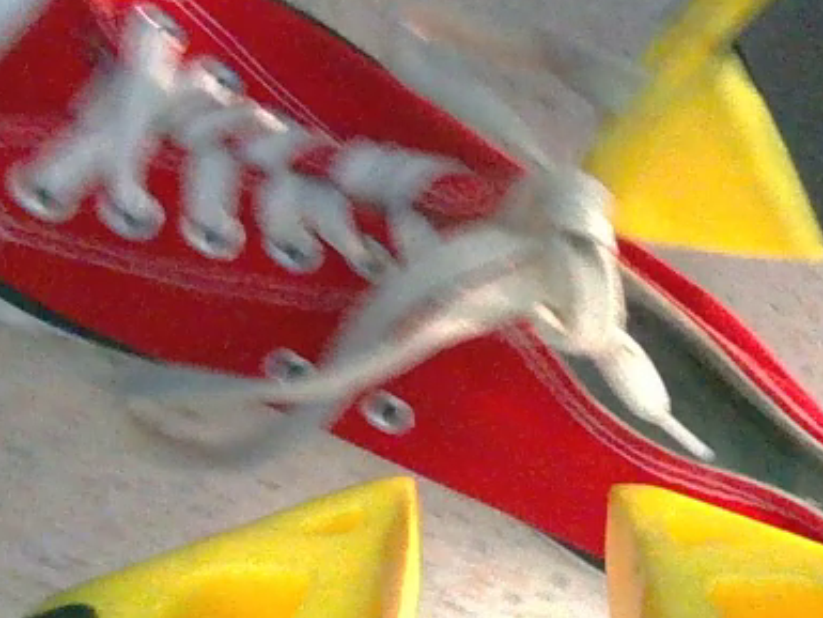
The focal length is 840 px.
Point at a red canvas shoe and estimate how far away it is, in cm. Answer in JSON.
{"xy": [84, 127], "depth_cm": 15.8}
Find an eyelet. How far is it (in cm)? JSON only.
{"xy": [383, 411], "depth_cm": 16.3}
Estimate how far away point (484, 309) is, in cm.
14.4
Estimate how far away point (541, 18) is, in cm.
24.3
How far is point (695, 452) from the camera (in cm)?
15.9
